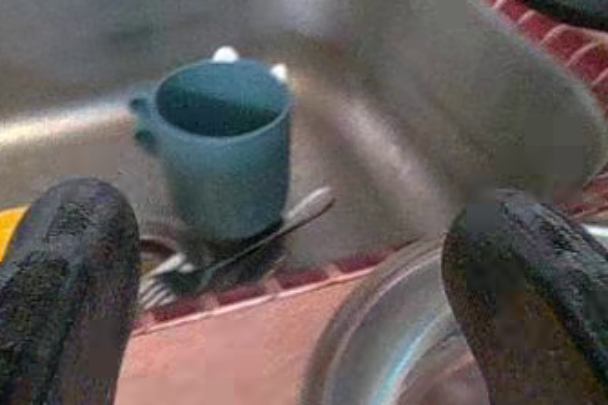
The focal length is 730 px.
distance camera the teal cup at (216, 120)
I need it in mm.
Around 460 millimeters.
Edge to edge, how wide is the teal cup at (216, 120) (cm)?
Somewhere near 8.2 centimeters.
